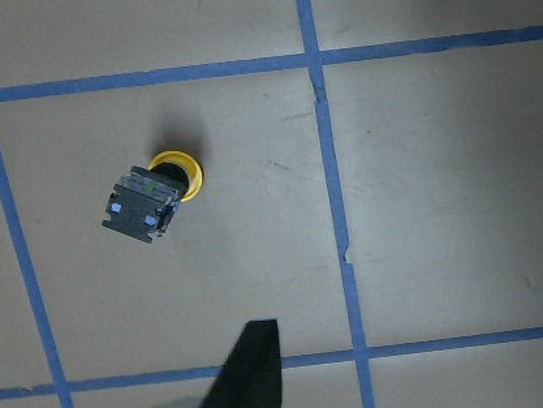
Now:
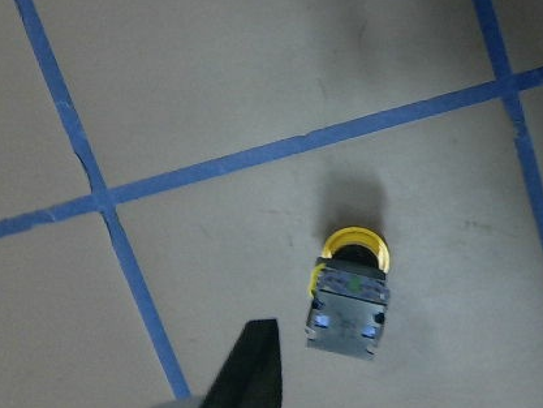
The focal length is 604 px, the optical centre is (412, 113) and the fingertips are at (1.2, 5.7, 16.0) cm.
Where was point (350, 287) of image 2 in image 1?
[144, 188]
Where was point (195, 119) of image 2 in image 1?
[59, 45]
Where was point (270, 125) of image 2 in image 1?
[119, 60]
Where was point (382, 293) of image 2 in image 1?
[170, 197]
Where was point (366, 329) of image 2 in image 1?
[148, 219]
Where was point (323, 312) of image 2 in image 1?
[117, 201]
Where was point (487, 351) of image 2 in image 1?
[273, 265]
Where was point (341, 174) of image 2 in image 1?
[172, 108]
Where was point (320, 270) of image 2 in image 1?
[128, 174]
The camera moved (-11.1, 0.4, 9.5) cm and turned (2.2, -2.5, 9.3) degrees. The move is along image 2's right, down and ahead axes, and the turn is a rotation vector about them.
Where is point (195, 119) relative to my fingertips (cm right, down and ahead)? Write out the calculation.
Same point in image 1: (59, 45)
Lens distortion: small
Corrected for the turn = (59, 45) rotated by (-2.2, 2.5, -9.3) degrees = (90, 124)
Shift in x = 90 - 195 = -105 px
Pixels from centre = 90 - 412 = -322 px
Depth = (focal length · move right - pixels from centre · move ahead) / shift = (604 · (-11.1) - (-322) · 9.5) / (-105) = (-6704.4 - (-3059)) / (-105) = -3645.4 / (-105) = 34.7 cm
Right of the camera = (x - centre x) · depth / focal length = (195 - 412) · 34.7 / 604 = -12.5 cm
Down from the camera = (y - centre y) · depth / focal length = (119 - 113) · 34.7 / 604 = 0.3 cm
From the fingertips = (right, down, depth) - fingertips = (-12.5, 0.3, 34.7) - (1.2, 5.7, 16.0) = (-13.7, -5.4, 18.7) cm
Is that point where the fingertips would close? no
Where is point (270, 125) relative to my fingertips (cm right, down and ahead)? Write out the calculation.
Same point in image 1: (119, 60)
Lens distortion: small
Corrected for the turn = (119, 60) rotated by (-2.2, 2.5, -9.3) degrees = (148, 129)
Shift in x = 148 - 270 = -122 px
Pixels from centre = 148 - 412 = -264 px
Depth = (focal length · move right - pixels from centre · move ahead) / shift = (604 · (-11.1) - (-264) · 9.5) / (-122) = (-6704.4 - (-2508)) / (-122) = -4196.4 / (-122) = 34.4 cm
Right of the camera = (x - centre x) · depth / focal length = (270 - 412) · 34.4 / 604 = -8.1 cm
Down from the camera = (y - centre y) · depth / focal length = (125 - 113) · 34.4 / 604 = 0.7 cm
From the fingertips = (right, down, depth) - fingertips = (-8.1, 0.7, 34.4) - (1.2, 5.7, 16.0) = (-9.3, -5.0, 18.4) cm
Is that point where the fingertips would close? no
